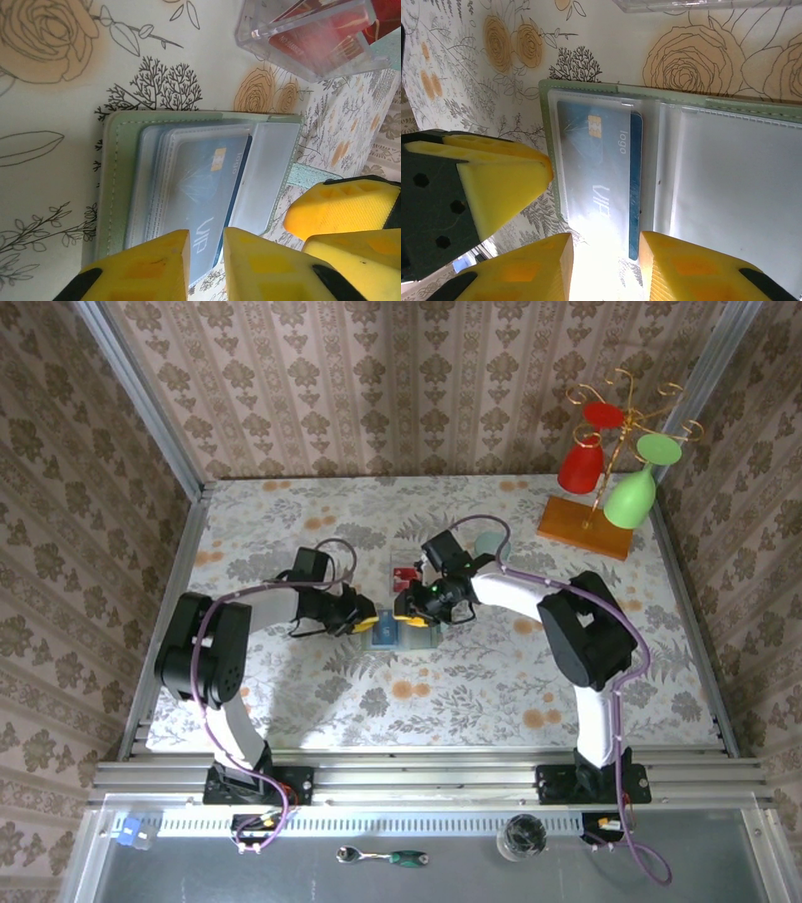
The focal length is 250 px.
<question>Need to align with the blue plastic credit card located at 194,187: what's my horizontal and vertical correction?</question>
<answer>left 5 mm, up 11 mm</answer>
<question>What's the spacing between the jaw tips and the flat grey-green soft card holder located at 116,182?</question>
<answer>about 41 mm</answer>
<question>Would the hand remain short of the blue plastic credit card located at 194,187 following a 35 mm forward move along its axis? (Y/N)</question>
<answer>N</answer>
